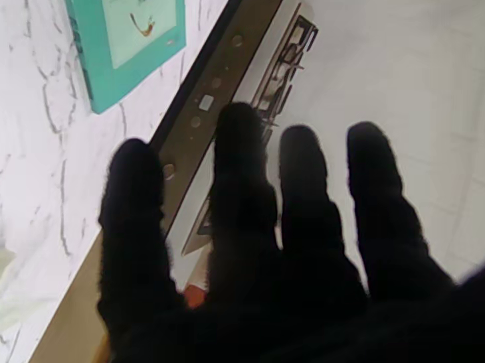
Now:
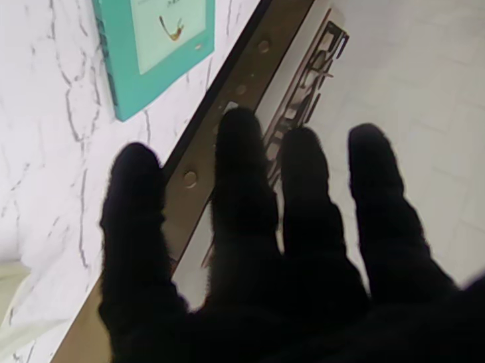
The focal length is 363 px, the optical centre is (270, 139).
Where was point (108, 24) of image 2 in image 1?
[81, 22]
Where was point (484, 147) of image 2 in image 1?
[445, 132]
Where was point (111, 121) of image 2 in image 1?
[87, 113]
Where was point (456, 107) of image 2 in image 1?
[419, 96]
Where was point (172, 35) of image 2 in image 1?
[143, 31]
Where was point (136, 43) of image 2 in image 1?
[108, 39]
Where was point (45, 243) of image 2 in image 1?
[27, 231]
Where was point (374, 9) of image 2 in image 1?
[341, 3]
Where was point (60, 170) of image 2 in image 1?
[40, 161]
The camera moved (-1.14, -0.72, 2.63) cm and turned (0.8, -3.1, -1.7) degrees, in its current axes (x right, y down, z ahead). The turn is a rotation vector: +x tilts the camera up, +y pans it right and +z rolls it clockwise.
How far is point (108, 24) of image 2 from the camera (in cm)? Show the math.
In image 1: (81, 22)
Lens distortion: small
With the camera's turn undone = (81, 22) rotated by (-0.8, 3.1, 1.7) degrees = (109, 25)
Parallax in x = 109 - 108 = 1 px, too small to triangulate
Depth ≈ 26.4 cm
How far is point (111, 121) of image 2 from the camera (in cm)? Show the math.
In image 1: (87, 113)
Lens distortion: small
With the camera's turn undone = (87, 113) rotated by (-0.8, 3.1, 1.7) degrees = (112, 114)
Parallax in y = 114 - 121 = -7 px, too small to triangulate
Depth ≈ 32.8 cm
